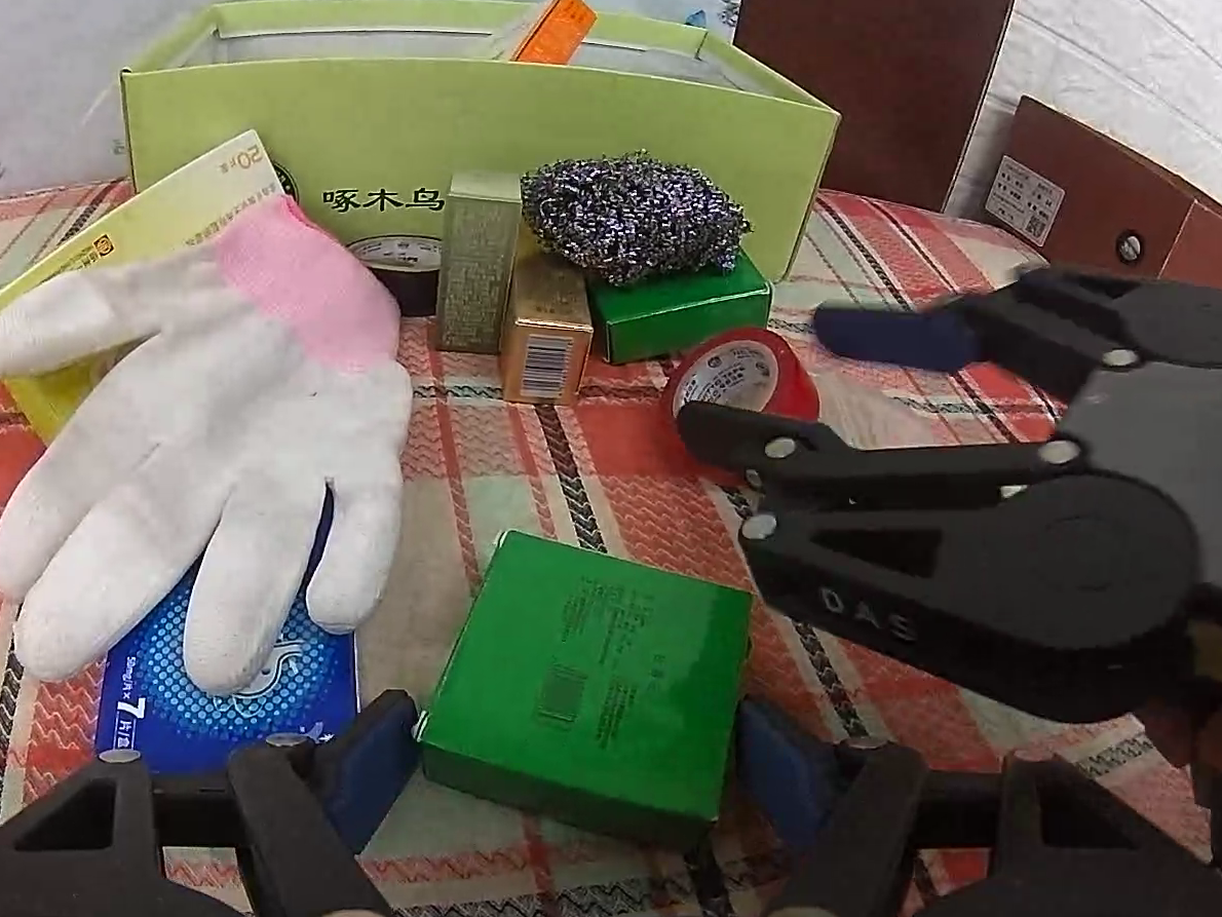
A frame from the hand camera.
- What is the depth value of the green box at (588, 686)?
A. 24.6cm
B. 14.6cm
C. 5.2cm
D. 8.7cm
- B
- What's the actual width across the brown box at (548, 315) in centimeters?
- 2.6cm.
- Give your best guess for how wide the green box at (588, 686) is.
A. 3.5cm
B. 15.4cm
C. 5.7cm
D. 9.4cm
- C
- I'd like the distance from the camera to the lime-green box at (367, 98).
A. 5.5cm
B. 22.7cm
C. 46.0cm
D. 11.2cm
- B
